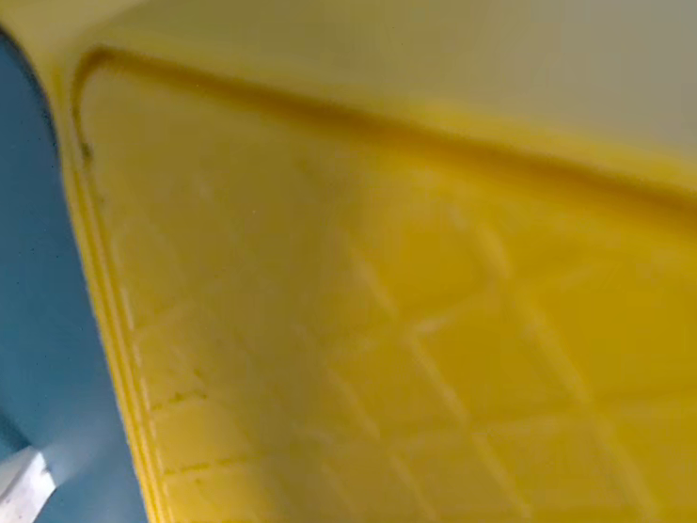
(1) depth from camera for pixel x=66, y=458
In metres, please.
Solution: 0.112 metres
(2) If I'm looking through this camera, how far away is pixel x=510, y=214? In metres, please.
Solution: 0.046 metres
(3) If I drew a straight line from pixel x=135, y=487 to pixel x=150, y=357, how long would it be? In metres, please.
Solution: 0.037 metres
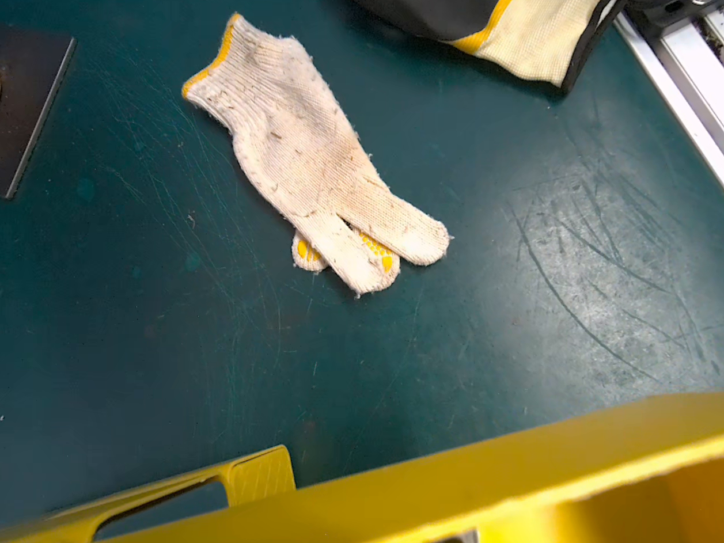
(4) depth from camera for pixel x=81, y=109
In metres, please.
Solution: 0.329 metres
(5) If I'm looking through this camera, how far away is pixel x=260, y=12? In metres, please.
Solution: 0.313 metres
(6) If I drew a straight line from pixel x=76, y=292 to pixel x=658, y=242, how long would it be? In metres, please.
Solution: 0.397 metres
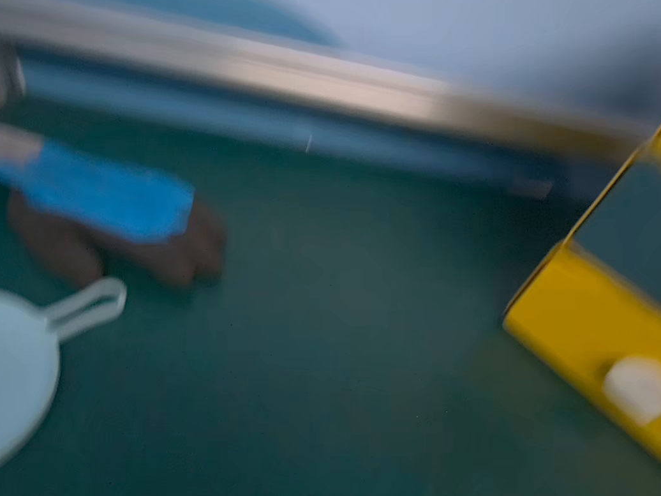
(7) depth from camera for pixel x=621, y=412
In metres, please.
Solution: 0.311 metres
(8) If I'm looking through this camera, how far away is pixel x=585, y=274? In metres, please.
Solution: 0.301 metres
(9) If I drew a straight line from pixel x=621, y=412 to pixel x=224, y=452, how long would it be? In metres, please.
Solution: 0.271 metres
